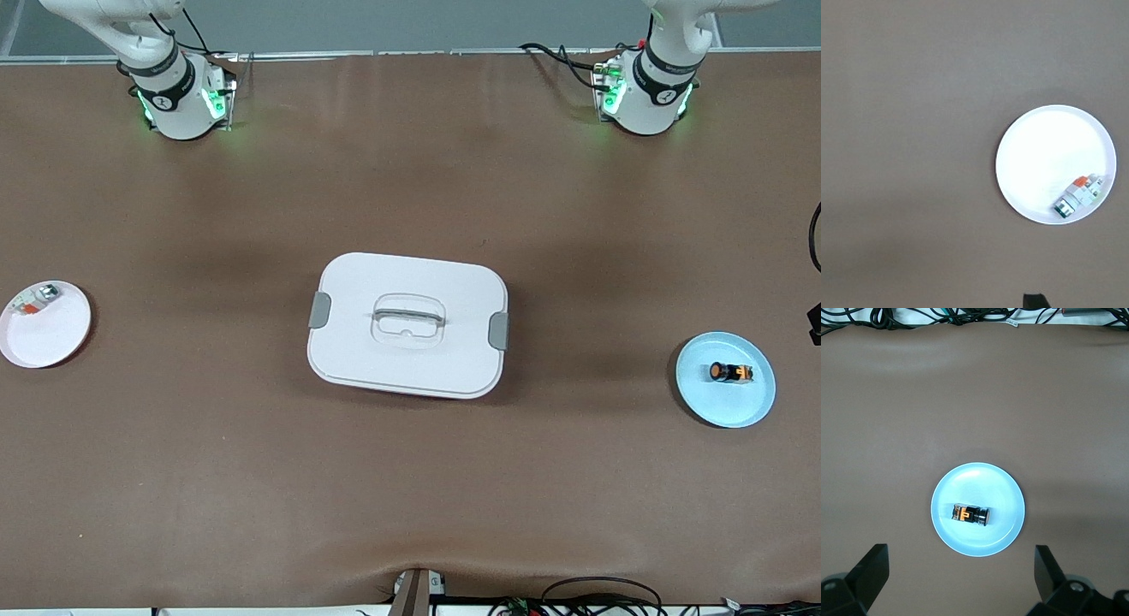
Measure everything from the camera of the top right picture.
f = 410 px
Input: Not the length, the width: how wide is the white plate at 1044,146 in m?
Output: Looks like 0.188 metres.
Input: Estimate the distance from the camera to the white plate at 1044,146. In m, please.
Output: The depth is 0.639 metres.
